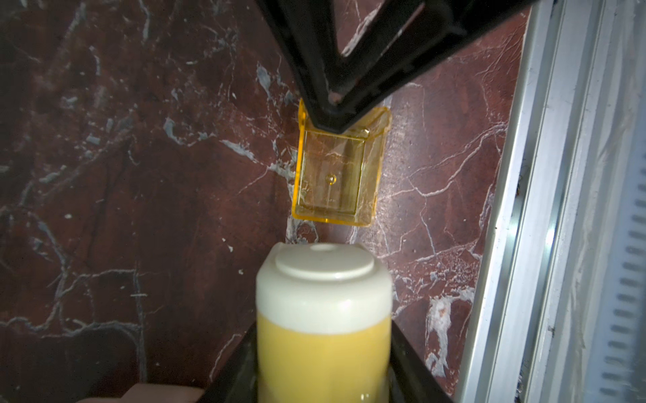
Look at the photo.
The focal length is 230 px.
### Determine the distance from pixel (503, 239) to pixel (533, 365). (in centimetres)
8.9 centimetres

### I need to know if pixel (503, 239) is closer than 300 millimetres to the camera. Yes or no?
Yes

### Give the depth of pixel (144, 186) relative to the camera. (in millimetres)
136 millimetres

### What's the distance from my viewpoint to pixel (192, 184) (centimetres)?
13.8 centimetres

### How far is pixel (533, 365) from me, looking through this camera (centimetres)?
16.2 centimetres

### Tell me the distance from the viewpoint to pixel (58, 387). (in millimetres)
133 millimetres

